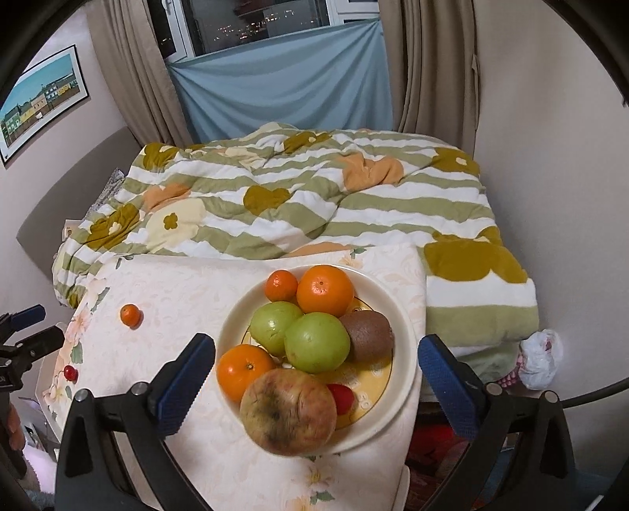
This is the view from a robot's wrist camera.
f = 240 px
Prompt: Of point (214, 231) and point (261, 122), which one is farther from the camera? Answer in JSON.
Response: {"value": "point (261, 122)"}

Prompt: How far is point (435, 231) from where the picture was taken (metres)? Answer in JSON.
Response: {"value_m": 0.541}

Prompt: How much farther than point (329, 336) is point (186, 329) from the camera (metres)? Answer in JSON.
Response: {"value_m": 0.105}

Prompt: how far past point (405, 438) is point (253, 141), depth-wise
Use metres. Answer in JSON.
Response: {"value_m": 0.883}

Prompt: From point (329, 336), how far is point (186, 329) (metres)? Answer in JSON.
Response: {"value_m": 0.214}

